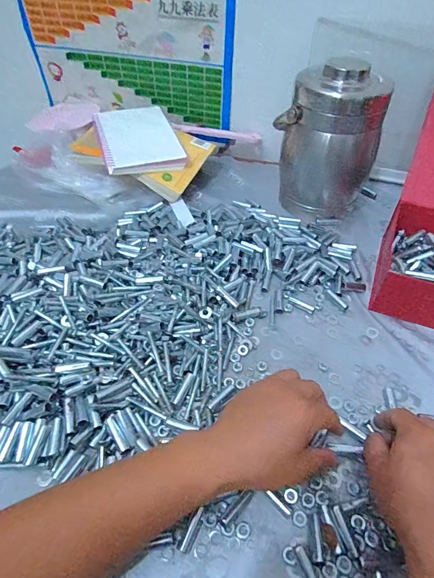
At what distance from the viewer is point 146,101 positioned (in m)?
0.799

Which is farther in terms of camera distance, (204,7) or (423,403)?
(204,7)

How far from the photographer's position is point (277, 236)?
573 mm

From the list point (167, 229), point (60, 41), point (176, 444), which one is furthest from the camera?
point (60, 41)

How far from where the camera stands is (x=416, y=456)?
11.36 inches

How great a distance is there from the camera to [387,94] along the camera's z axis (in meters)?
0.511

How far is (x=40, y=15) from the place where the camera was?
0.719 m

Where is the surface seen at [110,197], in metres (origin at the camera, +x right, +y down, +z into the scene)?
(-0.207, -0.178, 0.674)

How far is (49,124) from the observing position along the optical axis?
80.1 cm

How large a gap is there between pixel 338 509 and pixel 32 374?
0.357 metres

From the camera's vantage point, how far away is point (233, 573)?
0.305 metres

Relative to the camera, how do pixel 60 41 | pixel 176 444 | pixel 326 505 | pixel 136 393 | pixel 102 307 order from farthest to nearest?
pixel 60 41 → pixel 102 307 → pixel 136 393 → pixel 326 505 → pixel 176 444

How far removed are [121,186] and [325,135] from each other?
0.385 meters

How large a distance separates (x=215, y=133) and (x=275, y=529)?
29.56 inches

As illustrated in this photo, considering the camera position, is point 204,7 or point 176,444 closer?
point 176,444

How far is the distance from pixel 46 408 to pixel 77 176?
18.94 inches

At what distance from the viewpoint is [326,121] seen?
21.57 inches

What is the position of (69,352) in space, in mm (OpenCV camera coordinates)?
(-180, 78, 423)

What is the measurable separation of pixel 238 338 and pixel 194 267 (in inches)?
4.74

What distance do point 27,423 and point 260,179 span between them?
633 mm

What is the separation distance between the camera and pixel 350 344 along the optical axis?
0.463 meters

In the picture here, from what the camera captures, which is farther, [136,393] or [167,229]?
[167,229]

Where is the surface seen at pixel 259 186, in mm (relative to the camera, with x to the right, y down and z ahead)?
(93, -224, 754)
